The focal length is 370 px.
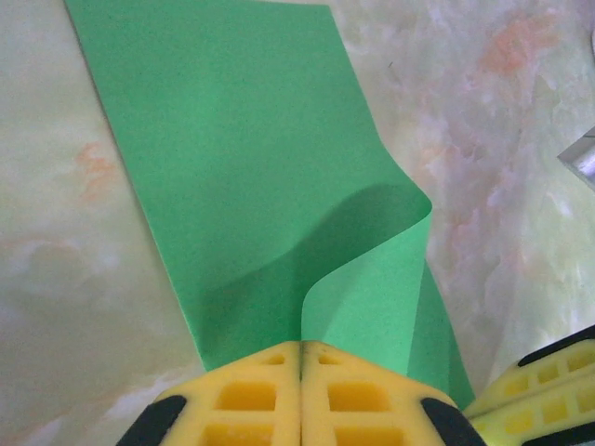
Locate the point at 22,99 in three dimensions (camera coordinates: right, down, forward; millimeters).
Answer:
(-67, -30, 89)

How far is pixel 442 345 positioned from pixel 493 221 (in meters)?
0.07

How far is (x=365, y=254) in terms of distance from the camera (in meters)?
0.13

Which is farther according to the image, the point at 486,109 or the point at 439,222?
the point at 486,109

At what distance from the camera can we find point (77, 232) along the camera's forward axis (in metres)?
0.09

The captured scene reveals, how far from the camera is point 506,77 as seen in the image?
221 mm

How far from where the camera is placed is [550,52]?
0.27 m

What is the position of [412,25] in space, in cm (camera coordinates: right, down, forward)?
(5.7, -9.8, 18.1)

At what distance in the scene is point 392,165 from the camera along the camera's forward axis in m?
0.15

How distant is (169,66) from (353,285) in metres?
0.09

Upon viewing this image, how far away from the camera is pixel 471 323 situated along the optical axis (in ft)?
0.52

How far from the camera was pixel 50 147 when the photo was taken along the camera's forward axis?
90 mm

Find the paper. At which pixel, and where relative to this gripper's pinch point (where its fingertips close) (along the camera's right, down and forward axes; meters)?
[242,158], offset (-0.018, -0.050, 0.017)

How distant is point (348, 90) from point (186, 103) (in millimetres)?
67

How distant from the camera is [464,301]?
0.16 metres

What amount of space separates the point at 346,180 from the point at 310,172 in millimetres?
16

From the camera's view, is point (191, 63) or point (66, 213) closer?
point (66, 213)
